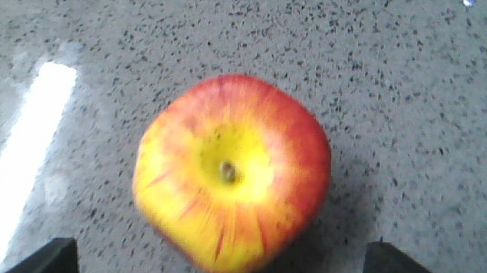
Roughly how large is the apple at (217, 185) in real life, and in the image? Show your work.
Actual span ≈ 6.9 cm
Edge pixels: (165, 238), (300, 103)
Span in pixels = √((300 - 165)² + (238 - 103)²) = 191 px
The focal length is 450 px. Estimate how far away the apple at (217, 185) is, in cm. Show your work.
Distance = focal length × actual span / span in pixels = 450 × 6.9 / 191 = 16.3 cm
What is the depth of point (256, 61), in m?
0.233
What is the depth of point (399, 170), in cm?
21.9
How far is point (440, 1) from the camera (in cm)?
24.2
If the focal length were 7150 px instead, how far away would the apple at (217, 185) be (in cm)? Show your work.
Distance = focal length × actual span / span in pixels = 7150 × 6.9 / 191 = 258.3 cm
